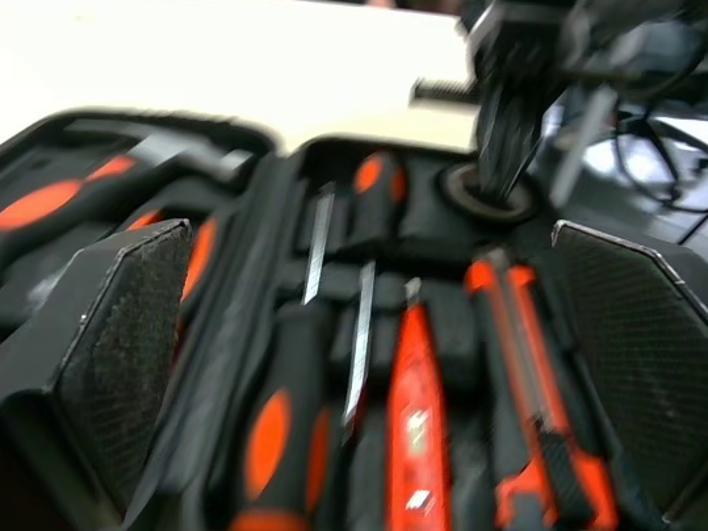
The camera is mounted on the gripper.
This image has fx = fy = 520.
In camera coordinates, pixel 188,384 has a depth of 17.0 cm.
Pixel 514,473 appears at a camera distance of 15.4 cm.
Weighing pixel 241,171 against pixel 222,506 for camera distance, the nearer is pixel 222,506.
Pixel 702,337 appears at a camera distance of 6.2 cm.
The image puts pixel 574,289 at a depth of 9.4 cm.
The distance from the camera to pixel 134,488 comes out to 7.0 cm.
